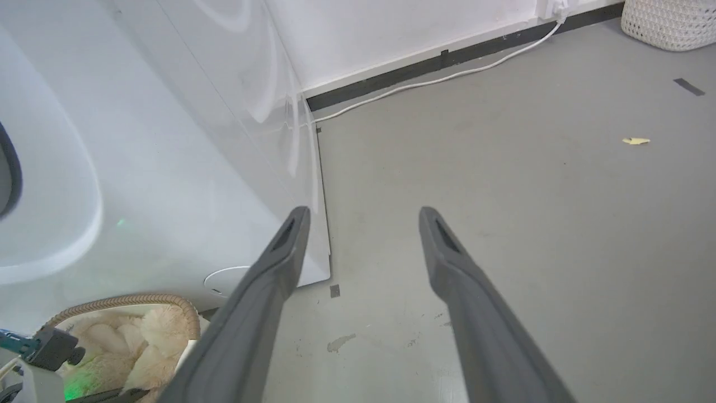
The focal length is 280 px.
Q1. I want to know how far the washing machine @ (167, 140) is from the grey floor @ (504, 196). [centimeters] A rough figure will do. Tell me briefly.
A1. They're about 50 centimetres apart.

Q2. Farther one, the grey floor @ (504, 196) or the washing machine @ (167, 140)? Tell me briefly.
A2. I think the grey floor.

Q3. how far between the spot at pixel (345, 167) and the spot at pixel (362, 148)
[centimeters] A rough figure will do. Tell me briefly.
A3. Straight line: 7 centimetres.

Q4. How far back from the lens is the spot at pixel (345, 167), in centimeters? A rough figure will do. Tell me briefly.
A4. The depth is 64 centimetres.

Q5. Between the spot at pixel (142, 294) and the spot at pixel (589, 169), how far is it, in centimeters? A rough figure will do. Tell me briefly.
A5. The distance is about 75 centimetres.

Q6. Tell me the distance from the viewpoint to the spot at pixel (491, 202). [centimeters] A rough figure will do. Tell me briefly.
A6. 49 centimetres from the camera.

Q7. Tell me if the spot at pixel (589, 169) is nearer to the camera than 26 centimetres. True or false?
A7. False.

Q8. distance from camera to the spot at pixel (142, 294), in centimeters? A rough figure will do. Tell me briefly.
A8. 38 centimetres, roughly.

